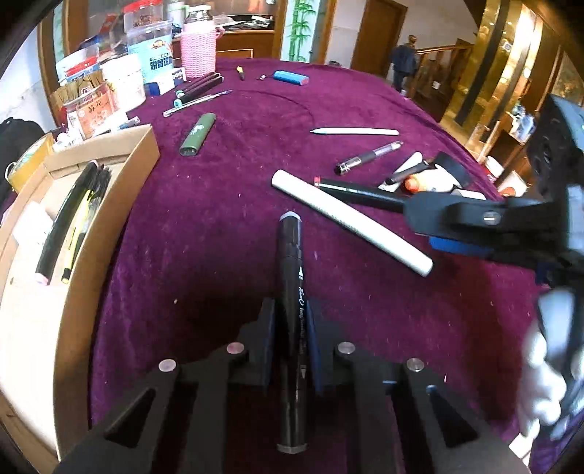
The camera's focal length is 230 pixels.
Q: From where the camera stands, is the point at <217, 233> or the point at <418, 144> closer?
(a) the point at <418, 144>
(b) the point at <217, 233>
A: b
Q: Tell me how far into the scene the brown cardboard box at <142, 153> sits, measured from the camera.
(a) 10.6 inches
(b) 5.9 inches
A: b
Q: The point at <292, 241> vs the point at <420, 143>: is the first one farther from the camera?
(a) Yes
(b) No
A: b
